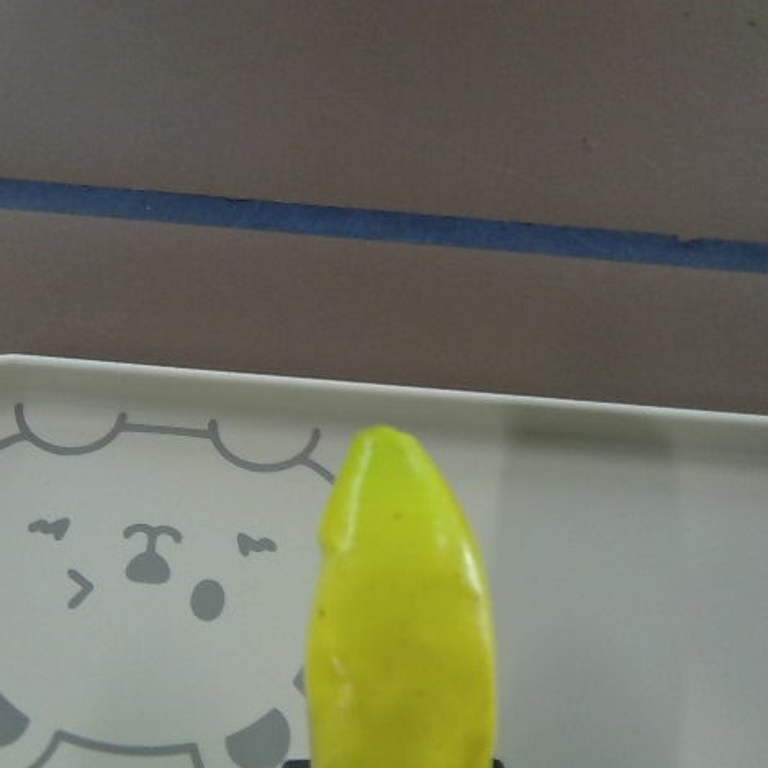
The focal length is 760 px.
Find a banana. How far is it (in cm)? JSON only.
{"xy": [400, 672], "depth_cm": 13.1}
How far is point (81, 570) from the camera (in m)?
0.205
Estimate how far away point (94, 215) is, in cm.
23.0
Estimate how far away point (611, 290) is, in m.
0.223
